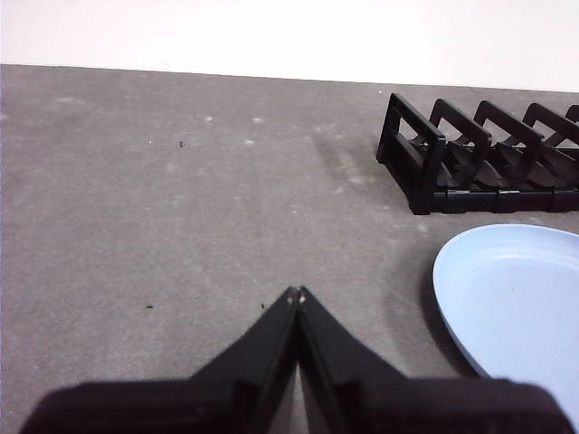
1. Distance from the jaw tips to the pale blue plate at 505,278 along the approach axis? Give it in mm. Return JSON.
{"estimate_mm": 167}
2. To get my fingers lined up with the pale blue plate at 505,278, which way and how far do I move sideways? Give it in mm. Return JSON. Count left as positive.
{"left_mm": -161}
